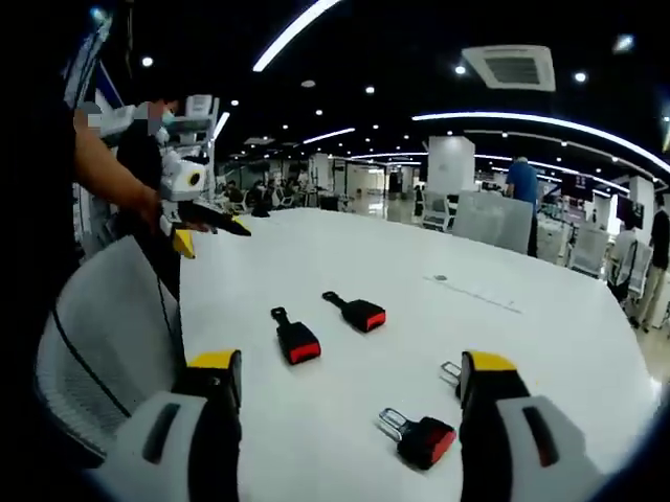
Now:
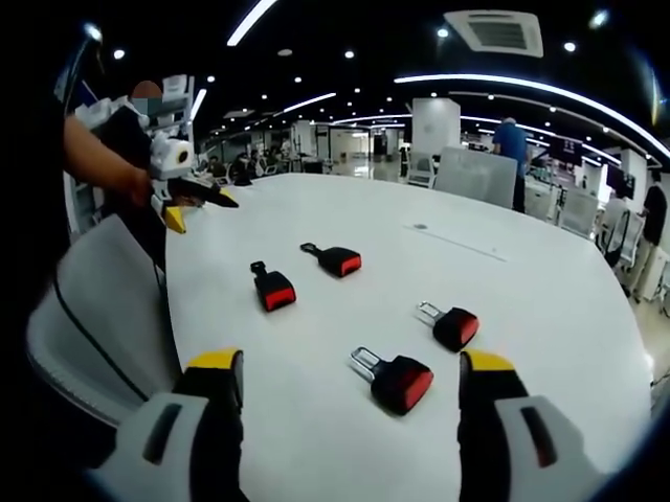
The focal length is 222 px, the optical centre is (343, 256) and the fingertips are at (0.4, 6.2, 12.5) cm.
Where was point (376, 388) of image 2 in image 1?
[402, 447]
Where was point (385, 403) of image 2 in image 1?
[411, 460]
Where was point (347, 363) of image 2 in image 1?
[374, 423]
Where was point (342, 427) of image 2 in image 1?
[372, 483]
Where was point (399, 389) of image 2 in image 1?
[424, 447]
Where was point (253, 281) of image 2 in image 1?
[276, 330]
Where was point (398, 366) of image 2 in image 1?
[424, 427]
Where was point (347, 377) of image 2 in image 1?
[374, 436]
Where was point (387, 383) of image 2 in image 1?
[413, 442]
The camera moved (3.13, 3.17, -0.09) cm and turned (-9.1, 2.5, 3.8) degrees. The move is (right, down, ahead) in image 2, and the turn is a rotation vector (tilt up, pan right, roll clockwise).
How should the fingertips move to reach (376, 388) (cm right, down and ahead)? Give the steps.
Match in image 1: (402, 447)
Lens distortion: too large to triangulate
Estimated depth ≈ 17.3 cm
Right of the camera ≈ 3.0 cm
Down from the camera ≈ 11.9 cm
Offset = (right, down, depth) - fingertips = (3.0, 11.9, 17.3) - (0.4, 6.2, 12.5) = (2.6, 5.7, 4.8) cm
If I closed now, would that point be between the fingertips? no
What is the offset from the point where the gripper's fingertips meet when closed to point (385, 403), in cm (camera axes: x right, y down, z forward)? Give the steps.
Match in image 1: (411, 460)
Lens distortion: too large to triangulate
Estimated depth ≈ 16.7 cm
Right of the camera ≈ 3.9 cm
Down from the camera ≈ 13.4 cm
Offset = (right, down, depth) - fingertips = (3.9, 13.4, 16.7) - (0.4, 6.2, 12.5) = (3.5, 7.2, 4.2) cm
If I closed now, would that point be between the fingertips? no
